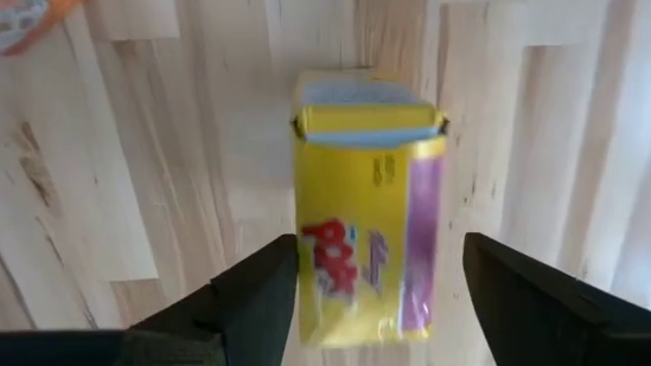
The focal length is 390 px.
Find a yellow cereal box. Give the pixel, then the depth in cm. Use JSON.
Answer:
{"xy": [365, 219], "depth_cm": 9.7}

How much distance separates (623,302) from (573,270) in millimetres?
236

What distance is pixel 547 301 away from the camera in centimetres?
6.5

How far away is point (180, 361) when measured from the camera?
4.9 cm

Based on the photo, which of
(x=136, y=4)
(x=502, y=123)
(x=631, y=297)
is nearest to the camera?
(x=136, y=4)

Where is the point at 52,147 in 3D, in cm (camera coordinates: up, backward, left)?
(2.0, -22.1, 15.0)

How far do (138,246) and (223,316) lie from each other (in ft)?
0.686

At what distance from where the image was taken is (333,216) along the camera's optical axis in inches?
3.86

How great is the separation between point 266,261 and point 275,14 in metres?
0.149

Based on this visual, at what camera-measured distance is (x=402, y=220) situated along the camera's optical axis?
9.7 cm

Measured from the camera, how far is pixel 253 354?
0.240 ft

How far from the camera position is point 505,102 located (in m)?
0.212

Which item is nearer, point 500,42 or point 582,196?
point 500,42

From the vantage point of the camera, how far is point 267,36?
19.9 centimetres

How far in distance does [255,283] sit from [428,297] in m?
0.053

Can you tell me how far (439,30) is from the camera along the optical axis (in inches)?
7.78

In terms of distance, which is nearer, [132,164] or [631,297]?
[132,164]

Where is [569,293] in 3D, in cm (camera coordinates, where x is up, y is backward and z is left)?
(-2.0, -6.7, -4.4)
